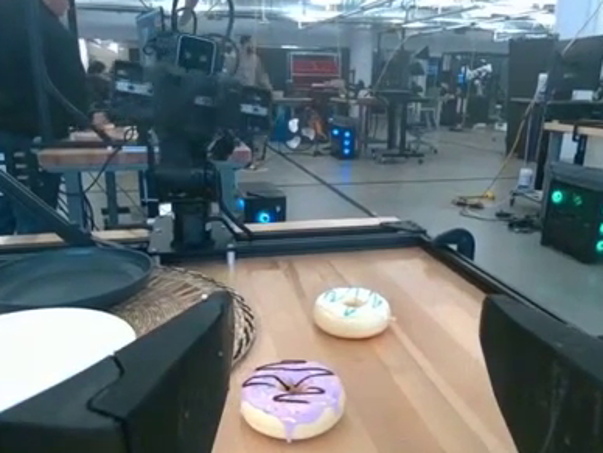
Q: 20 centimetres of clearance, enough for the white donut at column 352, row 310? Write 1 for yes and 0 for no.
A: 1
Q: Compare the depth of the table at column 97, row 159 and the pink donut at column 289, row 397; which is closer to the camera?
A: I'd say the pink donut.
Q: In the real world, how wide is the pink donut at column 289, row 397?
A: That'd be about 8.2 centimetres.
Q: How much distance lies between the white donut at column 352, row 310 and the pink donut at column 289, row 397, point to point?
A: Approximately 17.2 centimetres.
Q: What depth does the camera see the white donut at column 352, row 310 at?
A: Estimated at 53.8 centimetres.
